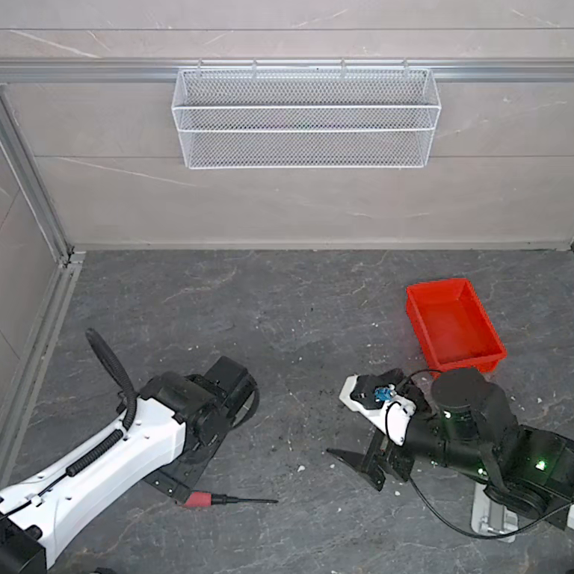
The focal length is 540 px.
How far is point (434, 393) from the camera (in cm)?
56.2
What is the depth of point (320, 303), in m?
1.138
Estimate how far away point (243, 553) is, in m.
0.823
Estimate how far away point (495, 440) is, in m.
0.543
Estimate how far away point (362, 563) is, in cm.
81.4
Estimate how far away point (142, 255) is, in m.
1.224
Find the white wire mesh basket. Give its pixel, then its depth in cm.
(372, 119), 91.3 cm
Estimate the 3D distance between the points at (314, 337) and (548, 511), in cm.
60.3
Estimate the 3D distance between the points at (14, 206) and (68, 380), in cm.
36.8
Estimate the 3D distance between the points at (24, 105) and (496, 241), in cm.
103.5
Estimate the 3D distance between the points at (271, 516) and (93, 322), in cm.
54.2
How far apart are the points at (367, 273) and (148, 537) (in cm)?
66.9
